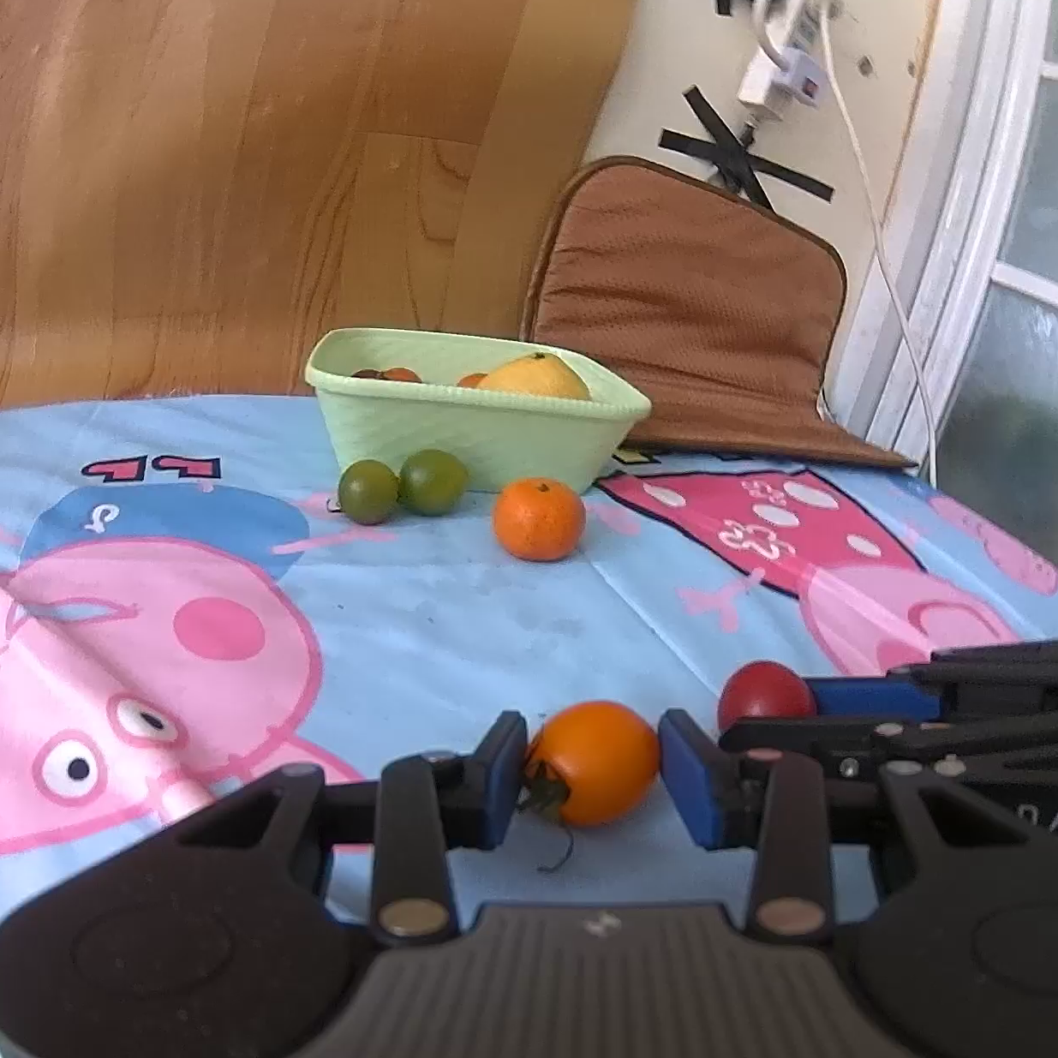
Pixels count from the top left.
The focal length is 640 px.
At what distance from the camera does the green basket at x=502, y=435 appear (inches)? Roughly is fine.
12 inches.

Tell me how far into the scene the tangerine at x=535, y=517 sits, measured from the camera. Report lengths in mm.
254 millimetres.

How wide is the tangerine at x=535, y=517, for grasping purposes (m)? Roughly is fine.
0.04 metres.

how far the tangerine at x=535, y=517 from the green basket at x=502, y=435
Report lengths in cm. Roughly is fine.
6 centimetres.

